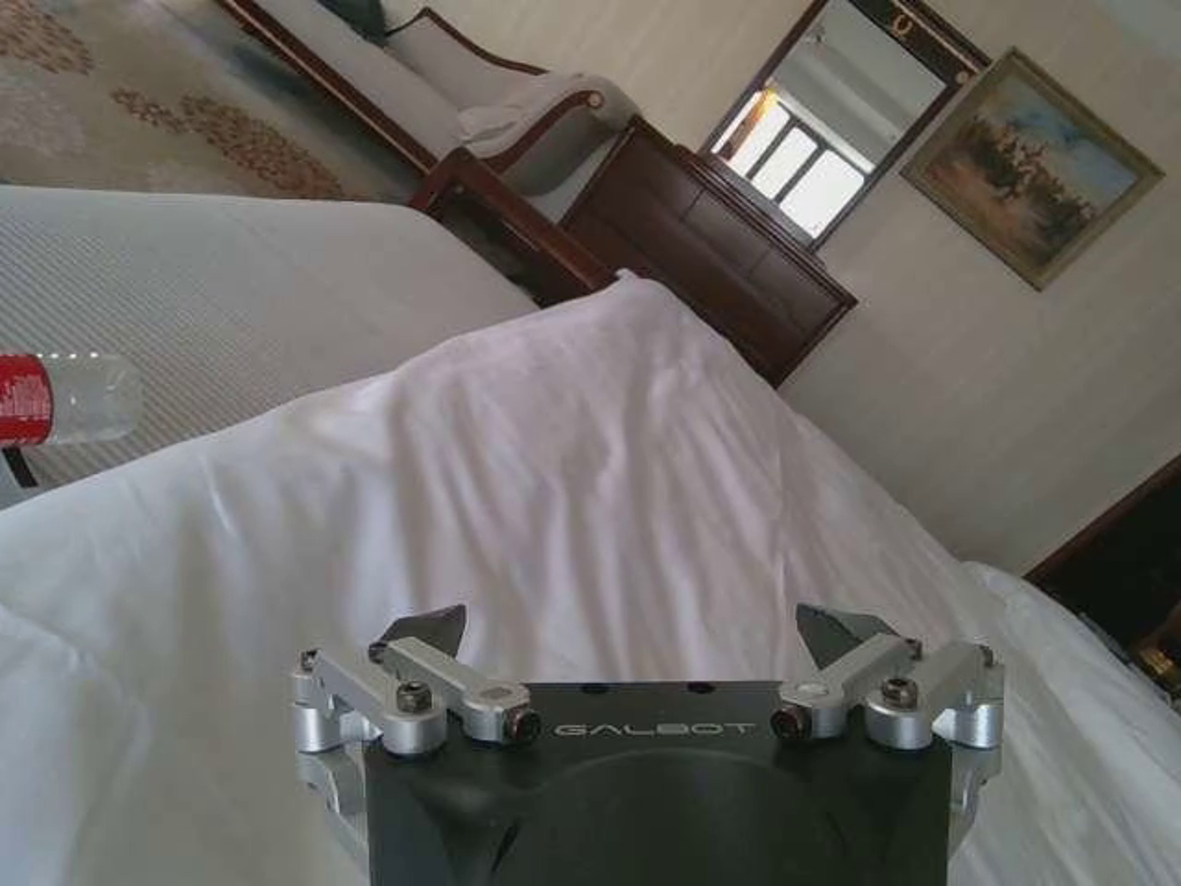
In reality, the framed painting located at (1036, 176) is 0.8 m wide.
The 3D distance between the framed painting located at (1036, 176) and the bottle located at (59, 397) comes to 3.6 m.
Of the bottle located at (59, 397) and the framed painting located at (1036, 176), the one sitting further away is the framed painting.
